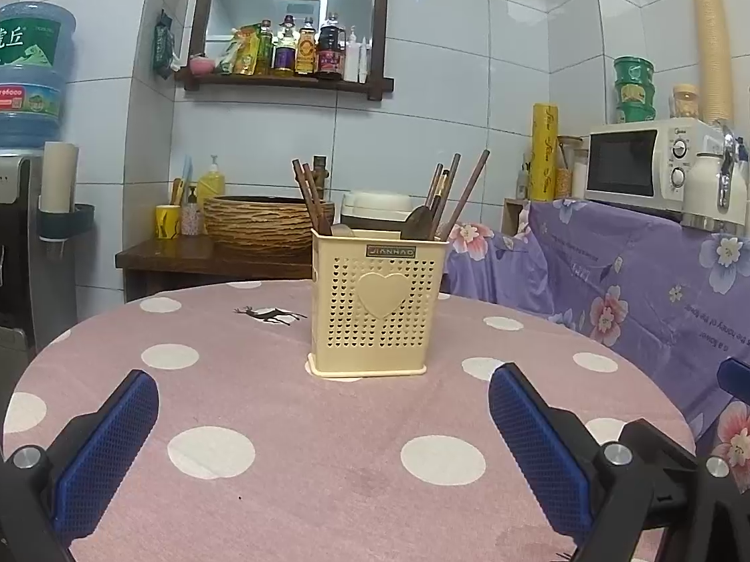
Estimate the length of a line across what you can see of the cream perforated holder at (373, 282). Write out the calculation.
Real size ≈ 13.1 cm
Edges: (313, 302), (434, 307)
Apparent size = √((434 - 313)² + (307 - 302)²) = 121 px
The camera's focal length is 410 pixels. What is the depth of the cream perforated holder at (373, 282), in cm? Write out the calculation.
Depth = focal length × real size / apparent size = 410 × 13.1 / 121 = 44.4 cm
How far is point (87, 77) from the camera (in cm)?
94.0
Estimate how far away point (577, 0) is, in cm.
114.1
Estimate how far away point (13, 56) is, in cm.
69.1
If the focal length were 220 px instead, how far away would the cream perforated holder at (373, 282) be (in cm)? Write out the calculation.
Depth = focal length × real size / apparent size = 220 × 13.1 / 121 = 23.8 cm
